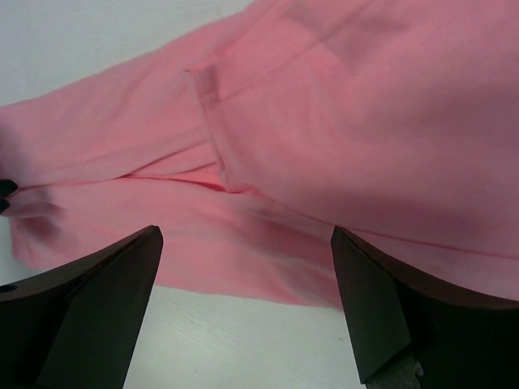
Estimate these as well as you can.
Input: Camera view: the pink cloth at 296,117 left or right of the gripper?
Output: right
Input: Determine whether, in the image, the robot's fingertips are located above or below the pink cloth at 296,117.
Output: below
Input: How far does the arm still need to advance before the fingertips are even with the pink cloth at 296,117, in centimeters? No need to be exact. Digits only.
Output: 8
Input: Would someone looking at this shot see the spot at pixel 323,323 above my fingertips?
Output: no
